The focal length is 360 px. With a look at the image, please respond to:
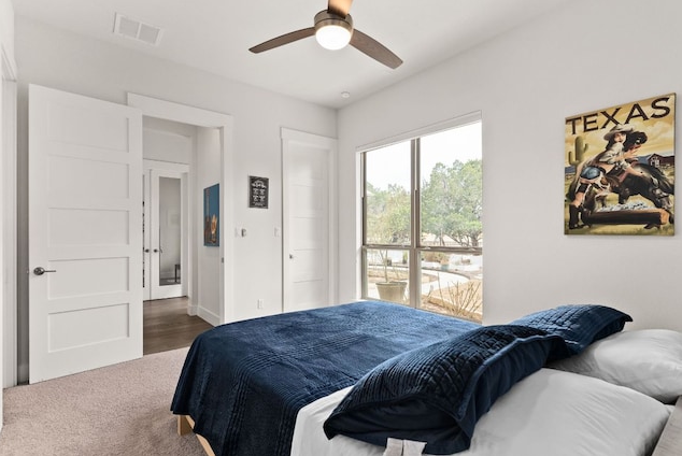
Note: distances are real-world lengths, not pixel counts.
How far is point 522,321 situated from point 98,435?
2.35m

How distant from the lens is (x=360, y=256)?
4656mm

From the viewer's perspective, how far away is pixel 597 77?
2.53 meters

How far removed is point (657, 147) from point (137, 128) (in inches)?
155

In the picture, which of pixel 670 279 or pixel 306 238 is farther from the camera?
pixel 306 238

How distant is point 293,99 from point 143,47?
1686mm

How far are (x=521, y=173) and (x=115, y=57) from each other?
3.65 m

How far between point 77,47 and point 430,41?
3018 mm

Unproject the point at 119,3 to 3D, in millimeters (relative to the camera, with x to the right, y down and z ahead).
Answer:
(-1622, -1647, 2676)

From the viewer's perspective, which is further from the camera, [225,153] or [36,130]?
[225,153]

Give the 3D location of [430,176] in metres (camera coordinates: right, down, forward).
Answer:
(0.97, -0.55, 3.92)

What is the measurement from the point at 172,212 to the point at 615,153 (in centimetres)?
627

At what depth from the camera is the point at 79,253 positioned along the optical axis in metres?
3.00

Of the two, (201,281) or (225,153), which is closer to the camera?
(225,153)

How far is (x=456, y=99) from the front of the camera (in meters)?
3.45

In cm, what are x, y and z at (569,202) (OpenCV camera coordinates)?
(166, -18, 265)

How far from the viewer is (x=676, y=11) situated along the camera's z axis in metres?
2.20

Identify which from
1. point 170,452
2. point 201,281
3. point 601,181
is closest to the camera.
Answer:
point 170,452

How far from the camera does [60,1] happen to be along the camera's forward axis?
2674 mm

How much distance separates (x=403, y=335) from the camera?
202 cm

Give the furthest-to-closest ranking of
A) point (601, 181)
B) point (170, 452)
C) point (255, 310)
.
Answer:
point (255, 310), point (601, 181), point (170, 452)

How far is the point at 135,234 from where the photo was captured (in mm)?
3260

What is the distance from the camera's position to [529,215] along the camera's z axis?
9.52 ft
